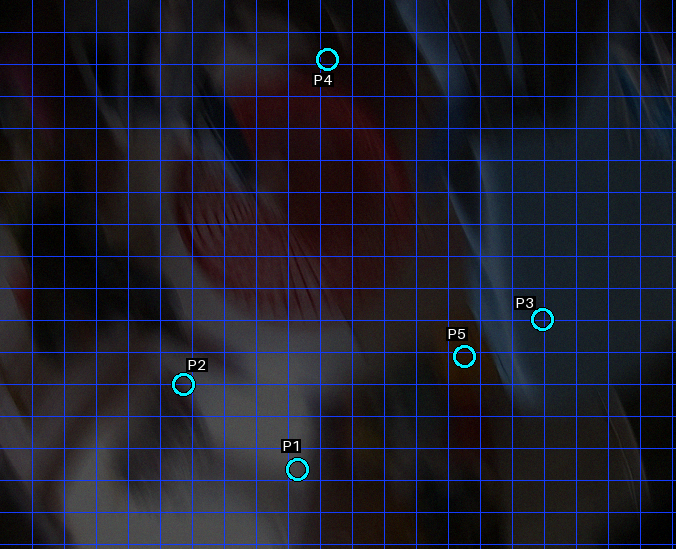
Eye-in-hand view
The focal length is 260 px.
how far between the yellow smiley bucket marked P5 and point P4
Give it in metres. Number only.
0.83
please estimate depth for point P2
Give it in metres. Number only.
1.46
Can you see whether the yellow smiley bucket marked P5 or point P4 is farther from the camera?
yellow smiley bucket marked P5
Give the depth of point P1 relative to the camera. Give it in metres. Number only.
2.05
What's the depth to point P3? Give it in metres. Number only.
0.17
